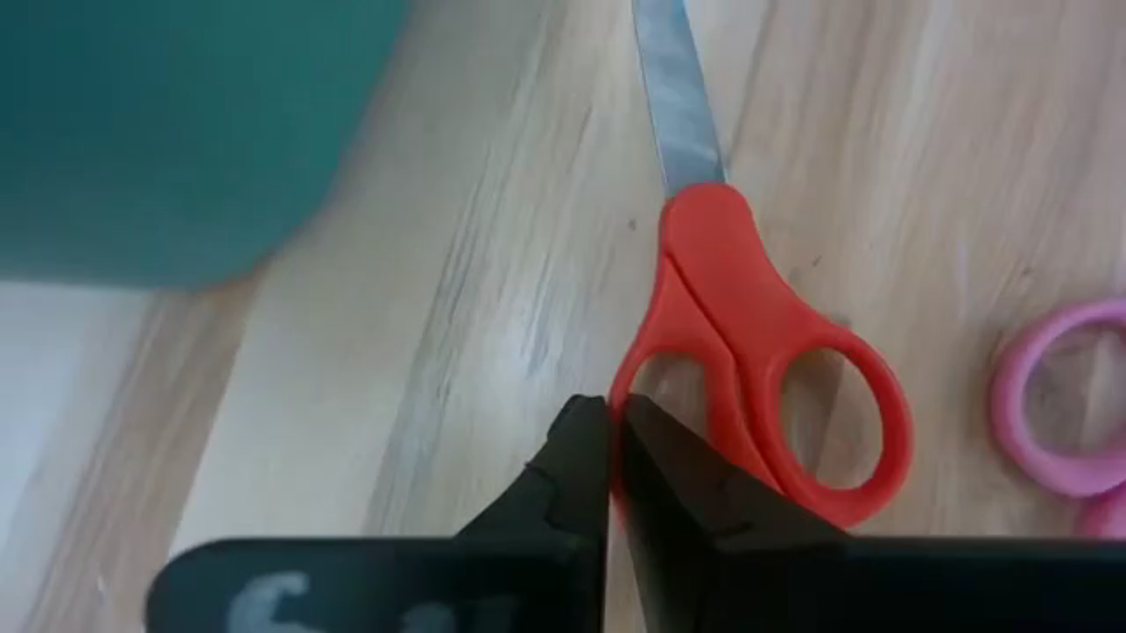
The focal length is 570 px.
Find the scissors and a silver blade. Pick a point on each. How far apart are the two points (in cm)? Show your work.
Scissors: at (729, 319), depth ≈ 10.6 cm
Silver blade: at (690, 155), depth ≈ 12.4 cm
Offset across the image ≈ 3.6 cm
Depth offset = 12.4 - 10.6 = 1.8 cm
Total distance = √(offset across the image² + depth offset²) = √(3.6² + 1.8²) = 4.0 cm
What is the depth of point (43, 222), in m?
0.08
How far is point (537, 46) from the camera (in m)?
0.13
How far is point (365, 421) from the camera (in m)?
0.13
